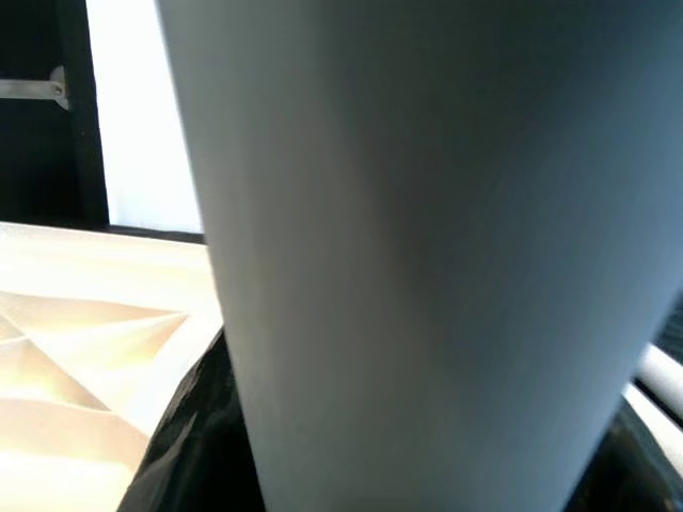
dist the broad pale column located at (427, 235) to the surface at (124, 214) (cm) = 60.6
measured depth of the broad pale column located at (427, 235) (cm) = 4.4
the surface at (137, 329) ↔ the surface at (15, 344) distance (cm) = 6.2
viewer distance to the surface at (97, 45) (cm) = 49.2
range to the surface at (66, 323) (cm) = 25.9
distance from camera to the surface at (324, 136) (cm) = 4.2
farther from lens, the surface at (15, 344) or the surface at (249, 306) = surface at (15, 344)
